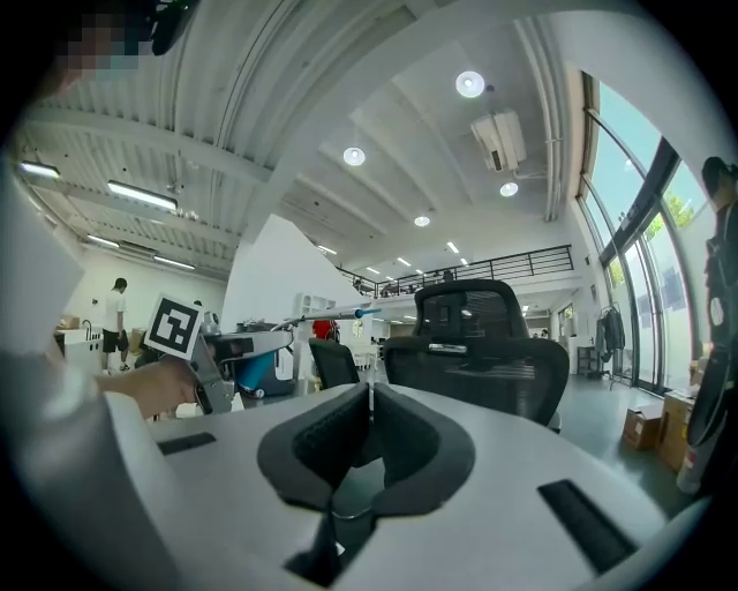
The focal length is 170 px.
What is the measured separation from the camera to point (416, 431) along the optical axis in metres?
0.066

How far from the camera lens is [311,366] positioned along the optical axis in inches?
136.42

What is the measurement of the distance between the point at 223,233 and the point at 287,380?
9.331 ft

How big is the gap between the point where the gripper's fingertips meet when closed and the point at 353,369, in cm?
62.8

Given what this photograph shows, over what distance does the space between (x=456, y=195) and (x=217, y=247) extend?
6.838 m

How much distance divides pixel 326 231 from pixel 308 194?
5.436 feet

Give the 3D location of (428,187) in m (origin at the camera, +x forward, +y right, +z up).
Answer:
(4.722, 1.771, 3.407)

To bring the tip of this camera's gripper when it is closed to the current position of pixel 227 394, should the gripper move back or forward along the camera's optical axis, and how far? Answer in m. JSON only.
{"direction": "forward", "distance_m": 0.060}

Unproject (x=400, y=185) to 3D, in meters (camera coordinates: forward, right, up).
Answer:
(4.811, 0.914, 3.484)

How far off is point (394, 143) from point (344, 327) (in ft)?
15.876

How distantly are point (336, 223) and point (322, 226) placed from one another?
1.761 feet

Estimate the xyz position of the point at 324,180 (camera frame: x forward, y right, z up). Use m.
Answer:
(4.500, -1.387, 3.468)

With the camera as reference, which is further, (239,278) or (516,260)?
(516,260)

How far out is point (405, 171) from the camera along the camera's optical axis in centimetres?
430.2

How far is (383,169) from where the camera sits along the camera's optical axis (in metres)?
4.278

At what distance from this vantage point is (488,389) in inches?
13.03

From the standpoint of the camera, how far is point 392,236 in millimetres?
6922

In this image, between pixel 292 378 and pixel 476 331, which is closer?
pixel 476 331

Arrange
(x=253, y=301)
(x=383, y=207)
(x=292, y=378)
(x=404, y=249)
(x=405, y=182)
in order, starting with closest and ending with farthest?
1. (x=292, y=378)
2. (x=253, y=301)
3. (x=405, y=182)
4. (x=383, y=207)
5. (x=404, y=249)

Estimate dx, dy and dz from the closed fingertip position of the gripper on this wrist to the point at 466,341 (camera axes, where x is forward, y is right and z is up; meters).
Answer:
(0.238, 0.214, -0.042)

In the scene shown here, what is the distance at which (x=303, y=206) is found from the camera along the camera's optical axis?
5.157 metres

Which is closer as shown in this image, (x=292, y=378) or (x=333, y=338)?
(x=292, y=378)

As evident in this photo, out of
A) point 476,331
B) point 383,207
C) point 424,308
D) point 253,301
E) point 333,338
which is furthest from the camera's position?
point 383,207

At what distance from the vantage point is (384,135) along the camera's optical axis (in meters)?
3.301

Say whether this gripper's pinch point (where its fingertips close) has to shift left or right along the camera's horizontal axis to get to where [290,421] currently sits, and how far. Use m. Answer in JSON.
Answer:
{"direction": "left", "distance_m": 0.027}

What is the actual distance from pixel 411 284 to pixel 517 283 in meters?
3.762

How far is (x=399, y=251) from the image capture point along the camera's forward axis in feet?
22.298
